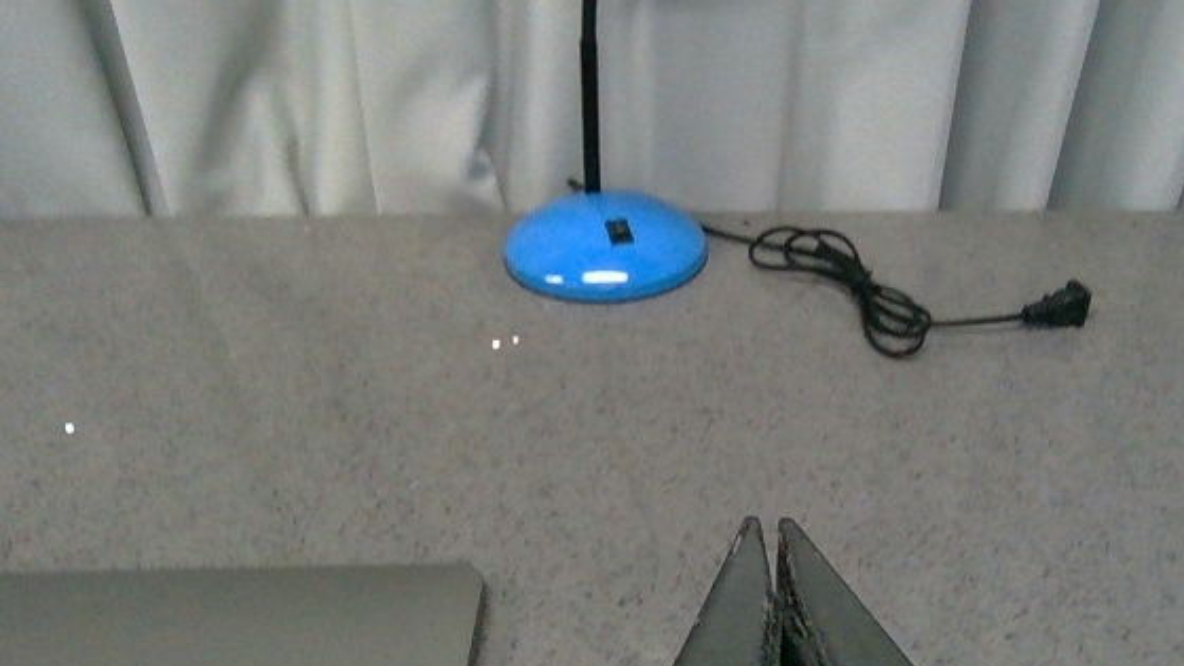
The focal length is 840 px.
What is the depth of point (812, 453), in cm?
42.2
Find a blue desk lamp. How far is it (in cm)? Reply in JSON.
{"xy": [599, 244], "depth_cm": 55.4}
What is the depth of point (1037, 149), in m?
0.660
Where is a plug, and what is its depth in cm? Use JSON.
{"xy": [1064, 307], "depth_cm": 51.7}
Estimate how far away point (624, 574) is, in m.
0.355
